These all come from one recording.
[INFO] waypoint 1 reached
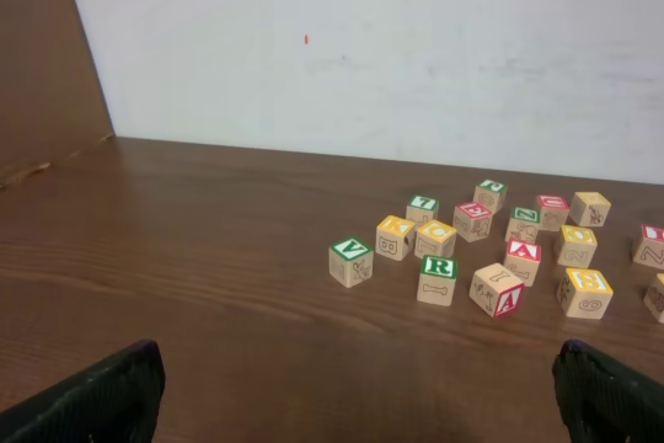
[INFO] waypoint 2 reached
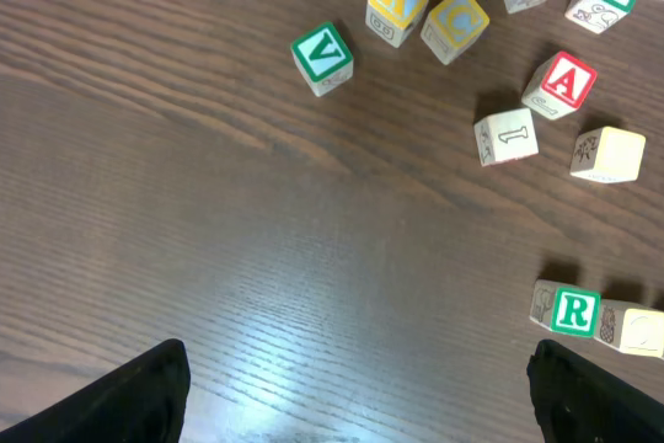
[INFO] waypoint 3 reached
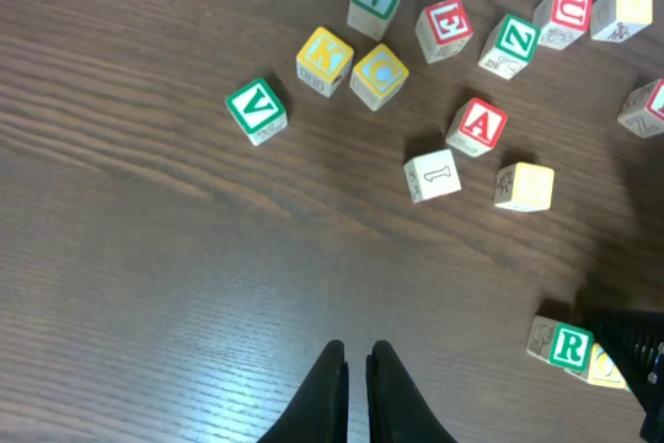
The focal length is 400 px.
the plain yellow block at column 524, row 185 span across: 41 mm
